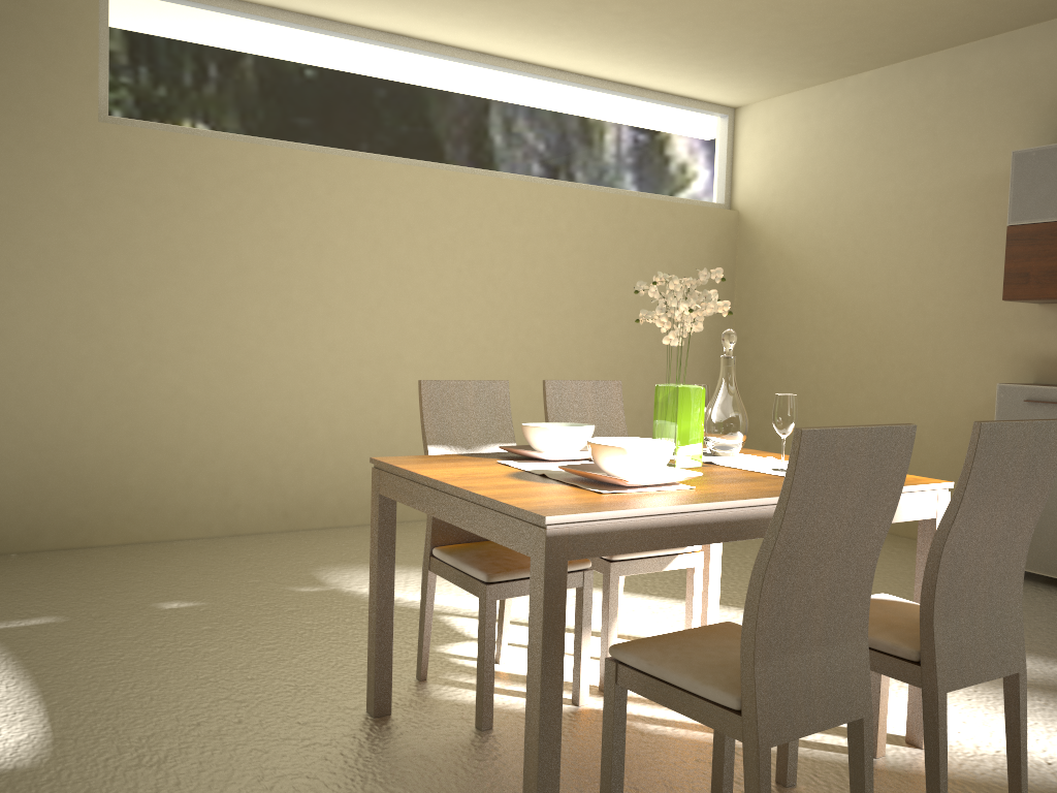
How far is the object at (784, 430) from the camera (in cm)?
276.2
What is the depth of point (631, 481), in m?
2.414
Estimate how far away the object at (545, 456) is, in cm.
289.3
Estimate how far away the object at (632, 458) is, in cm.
242.9
